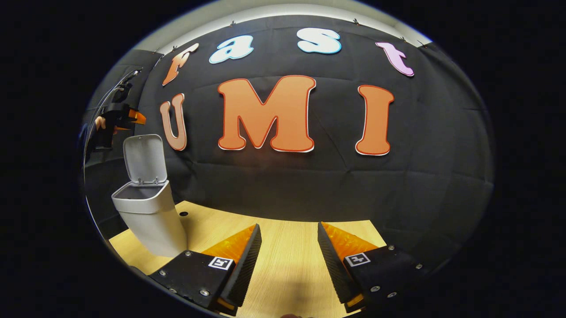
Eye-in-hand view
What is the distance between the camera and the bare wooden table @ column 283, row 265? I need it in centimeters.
Roughly 30.4 cm.
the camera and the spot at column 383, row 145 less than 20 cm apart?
No
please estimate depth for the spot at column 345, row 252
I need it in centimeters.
Close to 7.9 cm.
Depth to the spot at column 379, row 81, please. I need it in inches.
About 13.3 in from the camera.
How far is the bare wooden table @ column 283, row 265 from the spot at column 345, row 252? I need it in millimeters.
Roughly 343 mm in a straight line.
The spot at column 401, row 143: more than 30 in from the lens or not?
No
